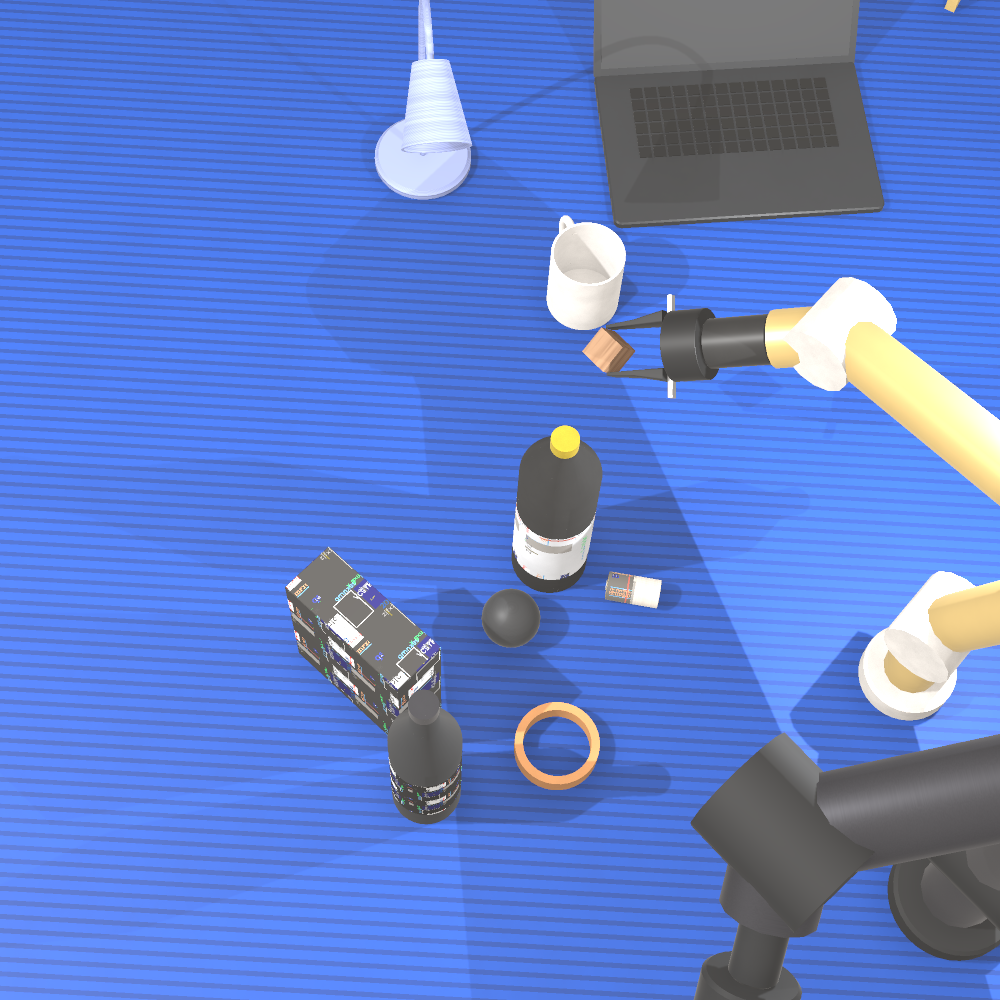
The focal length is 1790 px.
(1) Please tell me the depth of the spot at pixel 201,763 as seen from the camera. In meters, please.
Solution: 1.98
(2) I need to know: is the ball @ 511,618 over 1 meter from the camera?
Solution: Yes.
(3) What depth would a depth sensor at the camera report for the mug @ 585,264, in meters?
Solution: 2.25
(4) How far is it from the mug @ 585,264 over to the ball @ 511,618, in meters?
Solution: 0.51
